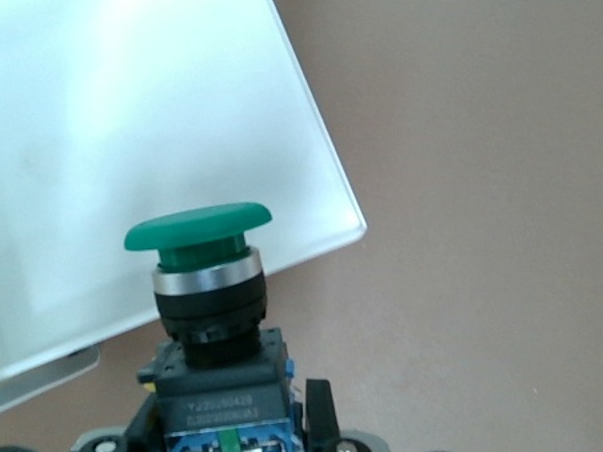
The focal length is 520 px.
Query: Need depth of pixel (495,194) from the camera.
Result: 15.8 inches
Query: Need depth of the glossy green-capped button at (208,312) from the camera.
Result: 4.9 inches
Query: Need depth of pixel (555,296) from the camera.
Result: 15.5 inches
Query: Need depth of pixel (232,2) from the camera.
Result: 13.5 inches
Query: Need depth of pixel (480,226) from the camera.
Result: 15.7 inches
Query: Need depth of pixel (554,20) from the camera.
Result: 16.2 inches
